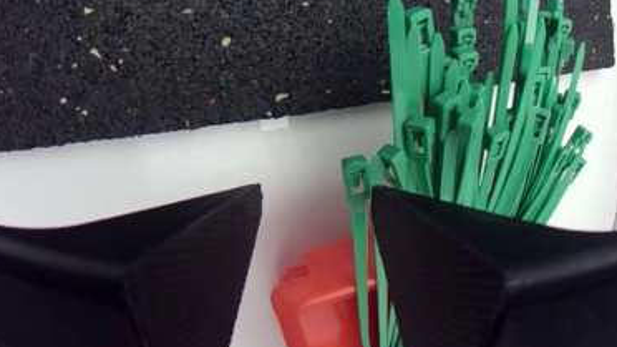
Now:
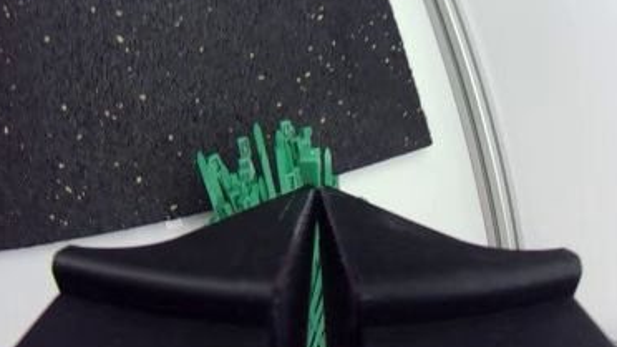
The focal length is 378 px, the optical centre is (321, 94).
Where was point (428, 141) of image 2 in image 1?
[611, 61]
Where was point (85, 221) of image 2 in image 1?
[119, 110]
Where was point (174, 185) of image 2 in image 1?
[289, 57]
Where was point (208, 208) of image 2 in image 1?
[342, 104]
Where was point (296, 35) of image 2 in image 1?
out of view
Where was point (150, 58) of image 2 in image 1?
out of view
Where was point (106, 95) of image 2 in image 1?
out of view
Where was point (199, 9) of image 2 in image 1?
out of view
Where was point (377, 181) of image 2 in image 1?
hidden
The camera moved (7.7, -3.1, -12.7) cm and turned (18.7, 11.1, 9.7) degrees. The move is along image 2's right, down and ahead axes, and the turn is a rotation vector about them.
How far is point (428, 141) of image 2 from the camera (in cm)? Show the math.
Match in image 1: (611, 61)
Lens distortion: too large to triangulate
Depth by eye ≈ 44.5 cm
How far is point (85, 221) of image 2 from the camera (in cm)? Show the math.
Match in image 1: (119, 110)
Lens distortion: too large to triangulate
Depth by eye ≈ 25.3 cm
